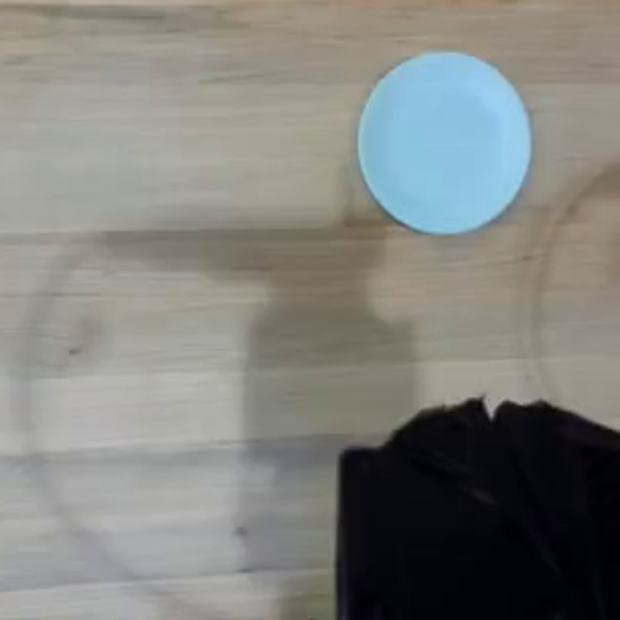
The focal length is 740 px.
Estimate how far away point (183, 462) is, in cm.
48.6
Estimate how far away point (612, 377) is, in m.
0.514
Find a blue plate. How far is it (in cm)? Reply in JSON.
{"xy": [444, 142], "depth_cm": 48.0}
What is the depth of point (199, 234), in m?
0.473
